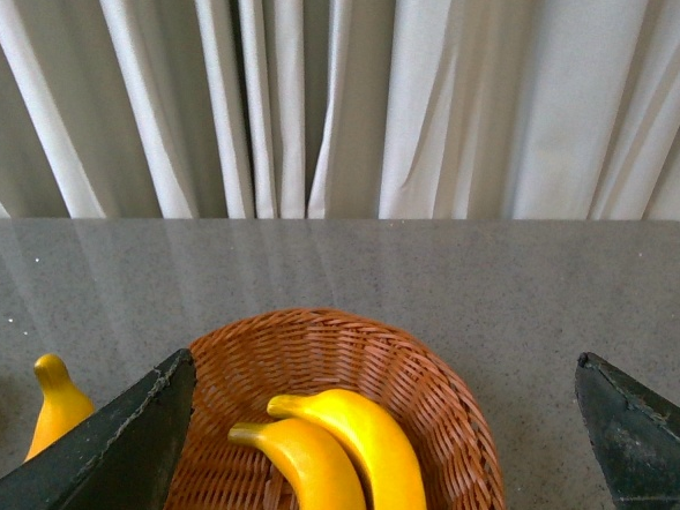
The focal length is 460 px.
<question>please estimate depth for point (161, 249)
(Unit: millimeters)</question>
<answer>Looks like 594 mm.</answer>
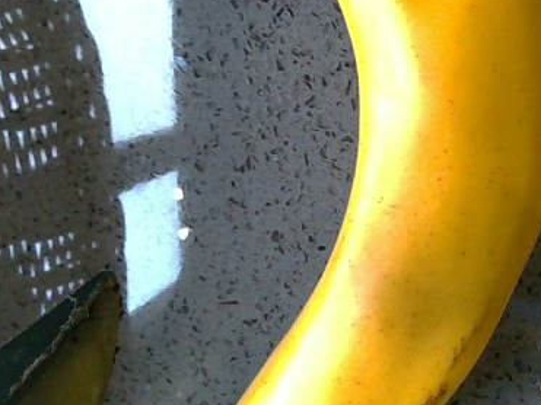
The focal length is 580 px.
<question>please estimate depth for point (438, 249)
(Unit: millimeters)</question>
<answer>Looks like 104 mm.</answer>
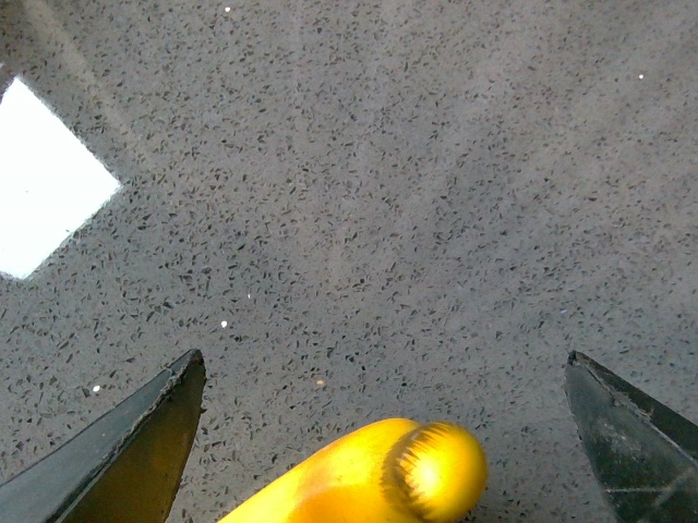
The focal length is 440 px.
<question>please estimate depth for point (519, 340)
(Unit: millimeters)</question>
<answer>Looks like 174 mm.</answer>
